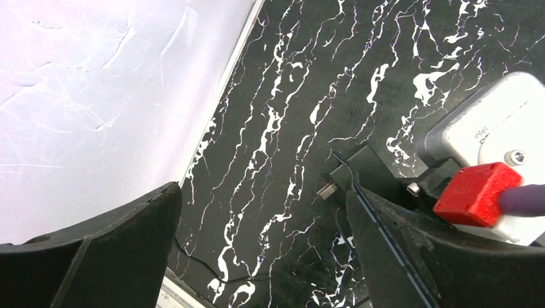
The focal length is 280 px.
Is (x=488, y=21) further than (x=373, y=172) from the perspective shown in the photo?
Yes

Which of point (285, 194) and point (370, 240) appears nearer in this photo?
point (370, 240)

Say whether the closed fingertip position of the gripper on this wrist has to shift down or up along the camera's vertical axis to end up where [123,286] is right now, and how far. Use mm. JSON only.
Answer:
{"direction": "down", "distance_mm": 25}

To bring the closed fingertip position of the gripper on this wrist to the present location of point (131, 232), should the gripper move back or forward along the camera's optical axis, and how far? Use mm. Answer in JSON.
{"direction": "back", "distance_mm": 54}

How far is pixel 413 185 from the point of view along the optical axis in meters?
0.211

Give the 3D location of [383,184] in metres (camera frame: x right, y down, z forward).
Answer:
(0.097, 0.023, 0.231)

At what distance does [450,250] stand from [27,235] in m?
0.398

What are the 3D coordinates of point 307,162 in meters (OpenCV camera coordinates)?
(0.051, 0.007, 0.353)

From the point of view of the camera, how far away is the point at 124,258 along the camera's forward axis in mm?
91

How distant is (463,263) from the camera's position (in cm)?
6.2

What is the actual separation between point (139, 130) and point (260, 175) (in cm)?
17.7

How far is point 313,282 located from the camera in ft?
1.060

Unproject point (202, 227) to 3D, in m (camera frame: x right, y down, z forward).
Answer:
(-0.092, 0.100, 0.393)

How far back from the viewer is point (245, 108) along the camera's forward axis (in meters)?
0.402

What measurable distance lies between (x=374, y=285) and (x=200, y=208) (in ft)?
1.057

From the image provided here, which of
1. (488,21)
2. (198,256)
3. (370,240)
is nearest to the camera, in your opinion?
(370,240)

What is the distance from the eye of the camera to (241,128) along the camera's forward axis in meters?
0.399

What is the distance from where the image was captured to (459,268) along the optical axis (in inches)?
2.50

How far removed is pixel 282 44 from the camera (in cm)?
39.9

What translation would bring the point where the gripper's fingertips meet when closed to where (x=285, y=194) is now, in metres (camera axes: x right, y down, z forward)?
(0.025, 0.030, 0.207)

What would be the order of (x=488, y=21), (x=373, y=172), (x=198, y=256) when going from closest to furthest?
(x=373, y=172) < (x=488, y=21) < (x=198, y=256)

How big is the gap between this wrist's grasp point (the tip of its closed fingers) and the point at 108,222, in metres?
0.077

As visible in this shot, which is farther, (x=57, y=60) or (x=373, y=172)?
(x=57, y=60)

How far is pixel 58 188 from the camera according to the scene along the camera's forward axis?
1.032 feet

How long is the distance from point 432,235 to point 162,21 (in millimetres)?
377

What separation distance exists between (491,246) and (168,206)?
0.392ft

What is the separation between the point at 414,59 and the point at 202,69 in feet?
0.962
